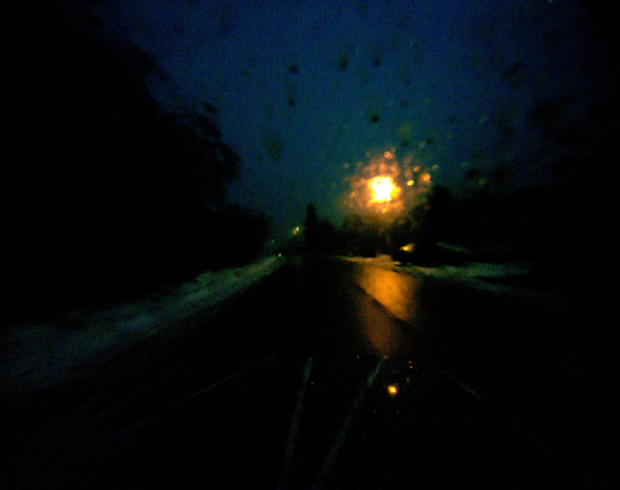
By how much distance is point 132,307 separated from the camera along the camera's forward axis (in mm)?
6106

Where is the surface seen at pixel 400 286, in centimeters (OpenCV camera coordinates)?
(343, 151, 841)

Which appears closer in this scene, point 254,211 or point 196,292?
point 196,292

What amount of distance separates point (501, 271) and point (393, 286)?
26.2 ft

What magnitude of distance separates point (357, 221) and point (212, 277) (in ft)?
170

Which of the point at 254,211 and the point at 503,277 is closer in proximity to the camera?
the point at 503,277

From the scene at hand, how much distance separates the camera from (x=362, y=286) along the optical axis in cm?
865

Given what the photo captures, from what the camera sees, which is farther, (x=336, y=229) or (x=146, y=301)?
(x=336, y=229)

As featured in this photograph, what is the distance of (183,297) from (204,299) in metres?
0.76

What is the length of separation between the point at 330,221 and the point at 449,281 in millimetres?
51207

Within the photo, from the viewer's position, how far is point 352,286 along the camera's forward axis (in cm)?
868

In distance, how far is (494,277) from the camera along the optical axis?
31.3 ft

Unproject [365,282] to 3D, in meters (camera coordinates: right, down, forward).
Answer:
(2.38, 1.51, 9.48)

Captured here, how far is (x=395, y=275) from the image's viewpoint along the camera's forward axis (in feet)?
35.7

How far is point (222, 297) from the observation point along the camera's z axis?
7.20 metres

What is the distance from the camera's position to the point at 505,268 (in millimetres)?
12898

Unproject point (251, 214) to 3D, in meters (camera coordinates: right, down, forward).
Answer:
(-5.71, -3.18, 20.99)

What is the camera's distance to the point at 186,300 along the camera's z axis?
6301mm

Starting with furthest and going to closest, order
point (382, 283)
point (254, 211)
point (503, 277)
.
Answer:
point (254, 211), point (503, 277), point (382, 283)

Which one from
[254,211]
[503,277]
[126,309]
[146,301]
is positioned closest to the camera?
[126,309]

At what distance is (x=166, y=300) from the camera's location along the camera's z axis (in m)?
6.83

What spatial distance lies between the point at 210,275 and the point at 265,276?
2.65 meters

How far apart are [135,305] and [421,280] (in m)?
10.3
